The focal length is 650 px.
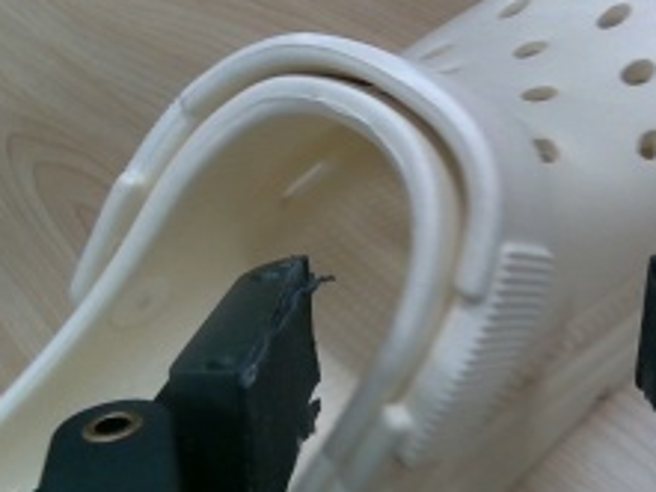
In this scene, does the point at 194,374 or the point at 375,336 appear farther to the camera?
the point at 375,336

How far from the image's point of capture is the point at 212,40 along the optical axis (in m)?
0.305

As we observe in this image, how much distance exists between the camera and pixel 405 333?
10.7cm

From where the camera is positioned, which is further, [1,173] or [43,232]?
[1,173]

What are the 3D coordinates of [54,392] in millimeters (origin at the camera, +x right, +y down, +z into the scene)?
(-68, 37, 173)

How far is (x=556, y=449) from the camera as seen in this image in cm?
15.7

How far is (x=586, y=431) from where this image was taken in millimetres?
156

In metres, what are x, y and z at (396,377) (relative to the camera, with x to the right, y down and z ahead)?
(0.012, 0.022, 0.108)

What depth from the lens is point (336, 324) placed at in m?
0.199

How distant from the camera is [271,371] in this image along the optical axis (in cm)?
7.8

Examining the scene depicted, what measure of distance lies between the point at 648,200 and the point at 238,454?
10.3 centimetres

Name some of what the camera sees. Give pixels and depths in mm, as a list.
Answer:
- cream clog (630, 108): 137 mm

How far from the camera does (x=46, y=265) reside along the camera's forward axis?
253 millimetres

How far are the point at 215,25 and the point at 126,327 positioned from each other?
18.7 cm

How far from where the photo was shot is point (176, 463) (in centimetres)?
6.5

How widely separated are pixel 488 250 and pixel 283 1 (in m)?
0.237

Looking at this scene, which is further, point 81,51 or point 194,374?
point 81,51
